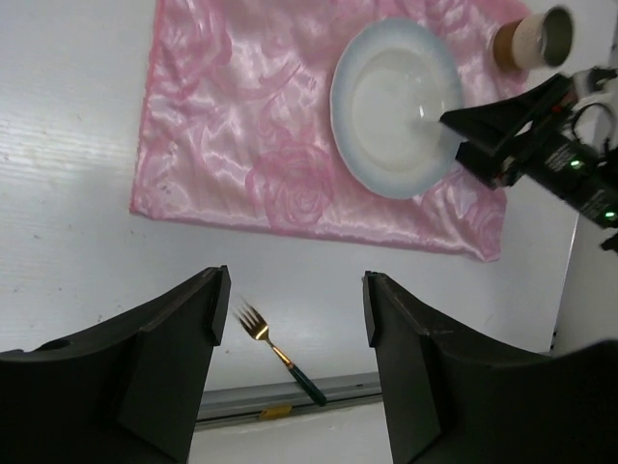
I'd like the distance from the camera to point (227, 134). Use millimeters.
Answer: 389
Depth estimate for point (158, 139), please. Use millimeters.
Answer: 355
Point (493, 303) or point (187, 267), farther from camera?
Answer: point (493, 303)
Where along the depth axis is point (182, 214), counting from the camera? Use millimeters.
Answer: 374
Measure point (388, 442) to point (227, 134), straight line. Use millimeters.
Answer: 496
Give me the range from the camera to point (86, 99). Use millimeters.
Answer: 329
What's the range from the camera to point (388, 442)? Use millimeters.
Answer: 569
